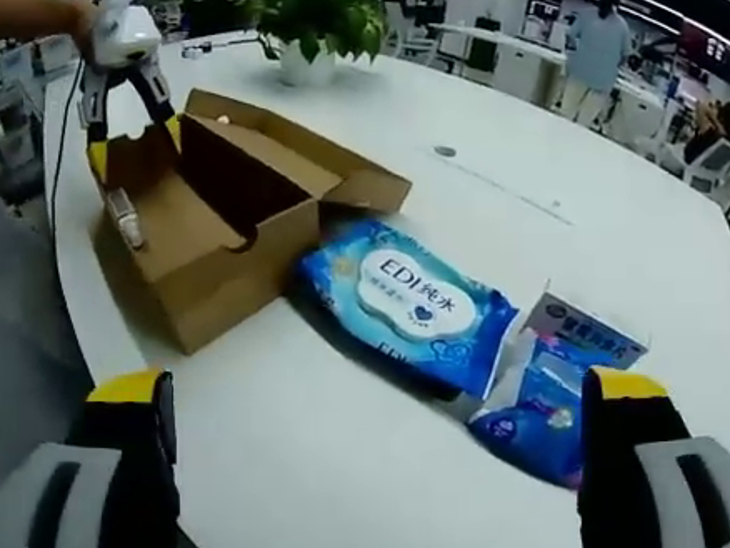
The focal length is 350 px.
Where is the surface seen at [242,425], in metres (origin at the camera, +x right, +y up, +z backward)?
(-0.091, -0.116, -0.235)

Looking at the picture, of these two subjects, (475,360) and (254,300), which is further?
(254,300)

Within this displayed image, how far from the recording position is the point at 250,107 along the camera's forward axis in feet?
1.625

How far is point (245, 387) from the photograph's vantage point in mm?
258

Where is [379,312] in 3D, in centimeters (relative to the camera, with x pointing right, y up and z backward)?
(1.1, -3.1, -28.1)

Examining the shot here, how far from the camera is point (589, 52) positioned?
180.0 cm

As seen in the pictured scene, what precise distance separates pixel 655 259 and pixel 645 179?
374 mm

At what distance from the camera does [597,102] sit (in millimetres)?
2019

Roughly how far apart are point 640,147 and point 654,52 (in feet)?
12.453

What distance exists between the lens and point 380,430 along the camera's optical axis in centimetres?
24.5

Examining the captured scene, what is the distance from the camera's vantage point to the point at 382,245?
1.096ft

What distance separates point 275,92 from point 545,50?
3320mm

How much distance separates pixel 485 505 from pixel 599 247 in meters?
0.389

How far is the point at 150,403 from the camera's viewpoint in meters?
0.085

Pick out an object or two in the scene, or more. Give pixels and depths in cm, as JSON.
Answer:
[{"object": "white worktop", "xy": [509, 212], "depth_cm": 46.0}, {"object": "large blue wet-wipe pack", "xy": [400, 303], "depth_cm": 28.7}, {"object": "smaller blue-and-white tissue pack", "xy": [562, 378], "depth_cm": 21.6}]

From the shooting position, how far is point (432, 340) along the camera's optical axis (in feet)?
0.880

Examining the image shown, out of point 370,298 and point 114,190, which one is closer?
point 370,298

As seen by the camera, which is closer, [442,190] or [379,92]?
[442,190]
